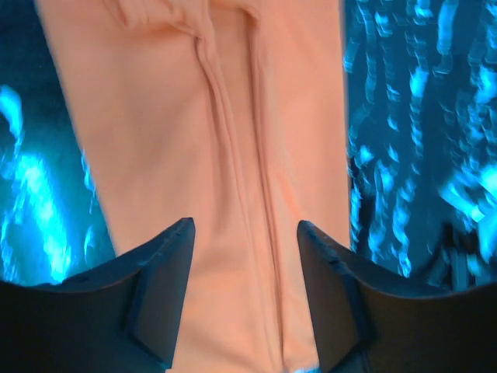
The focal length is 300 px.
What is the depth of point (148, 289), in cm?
8.4
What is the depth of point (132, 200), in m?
0.235
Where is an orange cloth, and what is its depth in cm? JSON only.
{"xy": [206, 104], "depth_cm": 24.0}
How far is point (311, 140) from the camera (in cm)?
29.0
